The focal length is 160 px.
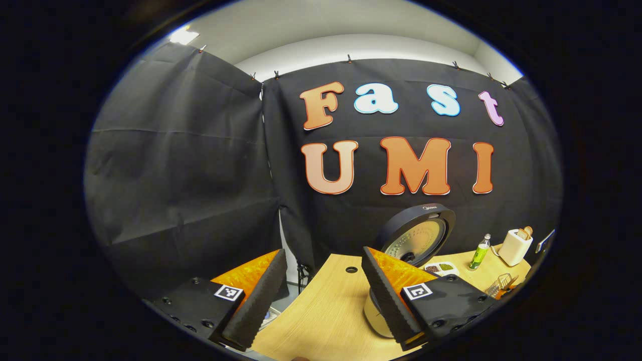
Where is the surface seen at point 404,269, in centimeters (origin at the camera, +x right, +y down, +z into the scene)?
(6.3, 7.4, 9.2)

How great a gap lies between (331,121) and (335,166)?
0.283 meters

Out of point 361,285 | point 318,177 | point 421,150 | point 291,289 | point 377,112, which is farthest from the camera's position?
point 291,289

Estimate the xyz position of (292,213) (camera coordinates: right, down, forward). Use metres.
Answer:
(-0.186, 0.224, 1.006)

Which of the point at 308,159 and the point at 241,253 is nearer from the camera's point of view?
the point at 241,253

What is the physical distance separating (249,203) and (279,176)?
0.280 metres

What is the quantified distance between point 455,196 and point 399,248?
57.9 centimetres

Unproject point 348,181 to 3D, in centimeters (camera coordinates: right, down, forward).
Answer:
(13.9, -0.7, 80.4)

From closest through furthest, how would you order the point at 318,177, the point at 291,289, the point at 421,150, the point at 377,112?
the point at 421,150
the point at 377,112
the point at 318,177
the point at 291,289

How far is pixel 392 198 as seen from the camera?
724 millimetres

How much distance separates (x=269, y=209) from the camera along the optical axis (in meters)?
0.927

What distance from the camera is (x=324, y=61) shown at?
2.527 ft

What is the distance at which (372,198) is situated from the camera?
0.765 m

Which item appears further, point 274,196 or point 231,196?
point 274,196

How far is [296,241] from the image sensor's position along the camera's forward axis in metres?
1.023

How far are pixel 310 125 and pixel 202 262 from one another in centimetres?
94.5

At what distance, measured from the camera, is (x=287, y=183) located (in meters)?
0.963

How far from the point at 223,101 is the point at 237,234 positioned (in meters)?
0.781

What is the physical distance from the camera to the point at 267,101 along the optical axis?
911 millimetres

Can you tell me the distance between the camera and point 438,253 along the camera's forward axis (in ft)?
2.083

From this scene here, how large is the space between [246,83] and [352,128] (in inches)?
30.09

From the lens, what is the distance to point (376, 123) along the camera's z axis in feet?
2.334

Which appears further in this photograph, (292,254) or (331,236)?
(292,254)
